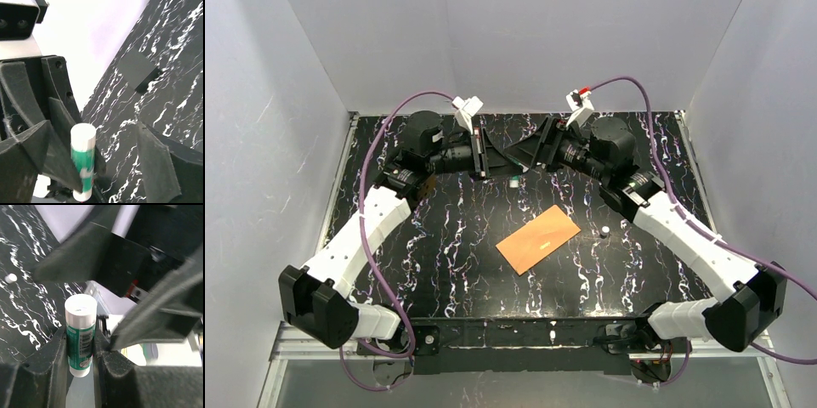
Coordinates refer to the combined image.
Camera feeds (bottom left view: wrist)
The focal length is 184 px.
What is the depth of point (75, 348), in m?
0.121
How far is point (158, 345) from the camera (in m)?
2.939
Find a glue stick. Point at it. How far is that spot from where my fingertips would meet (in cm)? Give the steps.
Where the fingertips would meet: at (80, 330), depth ≈ 14.9 cm
Glue stick: at (80, 335), depth ≈ 11.3 cm
Forward = object depth - fingertip depth = 11.3 - 14.9 = -3.6 cm
Right of the fingertips ≈ 0.0 cm
Down from the fingertips ≈ -0.1 cm
Total distance = √(forward² + right² + down²) = √((-3.6)² + 0.0² + (-0.1)²) = 3.6 cm
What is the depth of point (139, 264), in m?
0.159
